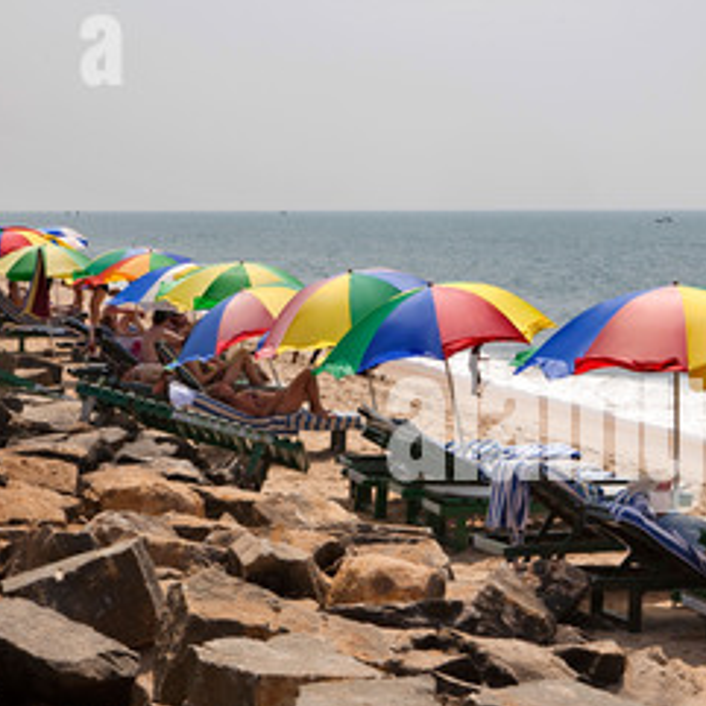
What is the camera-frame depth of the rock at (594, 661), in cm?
678.5
